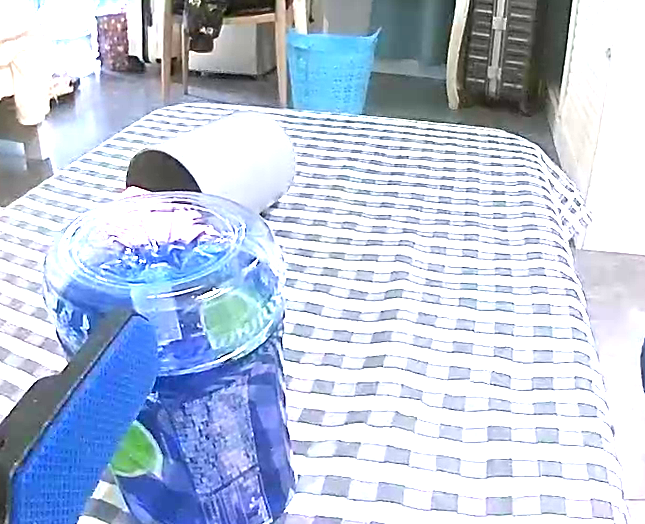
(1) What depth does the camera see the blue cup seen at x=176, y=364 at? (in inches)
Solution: Its depth is about 6 in.
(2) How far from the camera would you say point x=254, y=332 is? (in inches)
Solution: Its depth is about 6 in.
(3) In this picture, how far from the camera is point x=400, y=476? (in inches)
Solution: It's about 8 in away.
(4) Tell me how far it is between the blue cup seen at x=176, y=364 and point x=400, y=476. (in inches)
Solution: ~4 in
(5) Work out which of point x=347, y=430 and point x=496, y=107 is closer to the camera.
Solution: Point x=347, y=430 sits closer.
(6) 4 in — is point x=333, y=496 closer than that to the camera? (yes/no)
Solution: No
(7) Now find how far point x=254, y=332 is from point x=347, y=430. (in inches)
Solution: approx 4 in
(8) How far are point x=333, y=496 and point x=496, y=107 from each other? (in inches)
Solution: Around 94 in.
